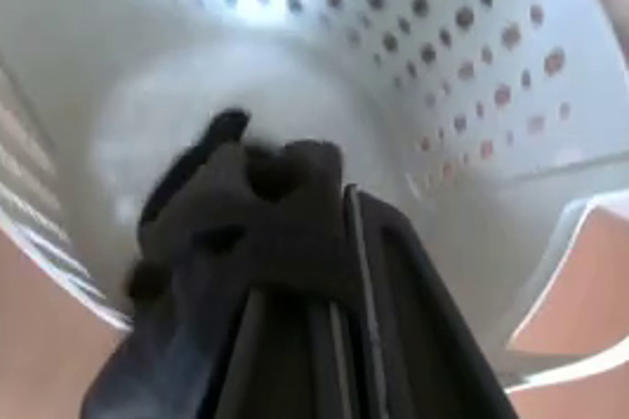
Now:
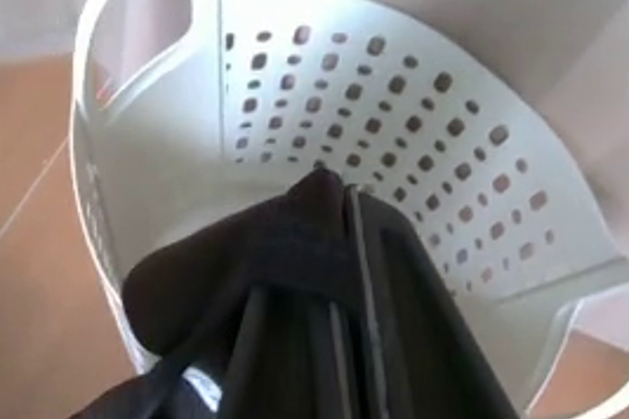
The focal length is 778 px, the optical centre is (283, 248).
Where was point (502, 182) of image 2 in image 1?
[512, 35]
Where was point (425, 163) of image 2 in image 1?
[419, 6]
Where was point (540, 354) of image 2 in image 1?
[541, 257]
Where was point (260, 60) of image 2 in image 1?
out of view
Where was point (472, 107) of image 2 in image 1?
out of view
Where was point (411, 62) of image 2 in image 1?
out of view
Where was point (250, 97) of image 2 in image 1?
out of view
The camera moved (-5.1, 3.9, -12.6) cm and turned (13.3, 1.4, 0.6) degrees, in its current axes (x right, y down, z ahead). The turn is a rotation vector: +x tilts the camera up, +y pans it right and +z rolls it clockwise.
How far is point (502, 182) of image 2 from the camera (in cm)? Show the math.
Match in image 1: (512, 35)
Lens distortion: small
With the camera's turn undone = (512, 35) rotated by (-13.3, -1.4, -0.6) degrees = (483, 219)
Parallax in y = 219 - 182 = 37 px
Pixels from centre = 219 - 248 = -29 px
Depth = (focal length * move down - pixels from centre * move ahead) / parallax = (778 * 3.9 - (-29) * (-12.6)) / 37 = (3034.2 - 365.4) / 37 = 2668.8 / 37 = 72.1 cm
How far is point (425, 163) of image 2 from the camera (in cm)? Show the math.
Match in image 1: (419, 6)
Lens distortion: small
With the camera's turn undone = (419, 6) rotated by (-13.3, -1.4, -0.6) degrees = (393, 193)
Parallax in x = 393 - 425 = -32 px
Pixels from centre = 393 - 283 = 110 px
Depth = (focal length * move right - pixels from centre * move ahead) / parallax = (778 * (-5.1) - 110 * (-12.6)) / (-32) = (-3967.8 - (-1386)) / (-32) = -2581.8 / (-32) = 80.7 cm
